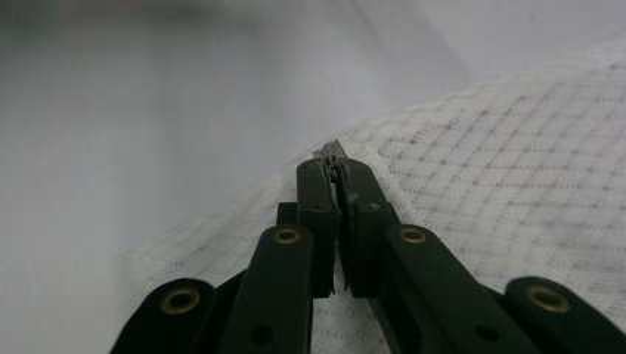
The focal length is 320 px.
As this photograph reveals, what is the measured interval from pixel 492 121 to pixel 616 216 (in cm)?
4.7

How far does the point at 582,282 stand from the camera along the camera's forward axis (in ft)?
0.307

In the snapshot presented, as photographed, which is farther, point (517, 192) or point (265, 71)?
point (265, 71)

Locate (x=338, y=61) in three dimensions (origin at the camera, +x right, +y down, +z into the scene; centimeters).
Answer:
(1.2, -5.2, 14.3)

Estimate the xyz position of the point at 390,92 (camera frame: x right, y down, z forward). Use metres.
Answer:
(0.032, -0.035, 0.132)

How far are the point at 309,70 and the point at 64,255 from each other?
0.397ft

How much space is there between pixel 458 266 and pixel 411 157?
5.6 centimetres

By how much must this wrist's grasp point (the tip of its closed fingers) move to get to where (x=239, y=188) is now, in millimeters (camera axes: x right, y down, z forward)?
(-36, -2, 8)

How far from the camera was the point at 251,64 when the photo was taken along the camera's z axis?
5.82 inches

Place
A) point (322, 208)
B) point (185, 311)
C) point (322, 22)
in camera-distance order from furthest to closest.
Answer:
point (322, 22), point (322, 208), point (185, 311)

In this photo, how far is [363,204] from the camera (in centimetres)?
7.5

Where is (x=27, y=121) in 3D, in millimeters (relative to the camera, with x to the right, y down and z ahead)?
(-134, -26, 150)

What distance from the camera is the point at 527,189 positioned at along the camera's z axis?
0.343 ft

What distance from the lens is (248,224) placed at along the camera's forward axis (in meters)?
0.099

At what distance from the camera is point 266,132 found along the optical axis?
13.0 centimetres

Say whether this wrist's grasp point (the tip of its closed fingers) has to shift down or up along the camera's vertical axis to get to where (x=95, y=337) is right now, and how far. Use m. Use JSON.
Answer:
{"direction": "down", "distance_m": 0.046}

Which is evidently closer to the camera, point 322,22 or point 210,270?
point 210,270

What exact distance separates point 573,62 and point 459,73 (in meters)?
0.044

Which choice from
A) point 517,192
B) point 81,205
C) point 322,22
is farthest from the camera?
point 322,22

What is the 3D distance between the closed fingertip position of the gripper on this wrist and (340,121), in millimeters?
33

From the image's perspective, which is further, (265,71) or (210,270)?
(265,71)

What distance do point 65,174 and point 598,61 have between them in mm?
221

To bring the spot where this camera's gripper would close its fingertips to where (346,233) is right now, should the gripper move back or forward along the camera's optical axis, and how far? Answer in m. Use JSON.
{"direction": "back", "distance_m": 0.032}

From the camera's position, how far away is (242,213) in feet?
0.348

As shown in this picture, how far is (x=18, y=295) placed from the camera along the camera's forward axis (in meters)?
0.113

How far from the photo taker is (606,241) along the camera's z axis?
0.096 meters

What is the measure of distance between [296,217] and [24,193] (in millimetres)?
125
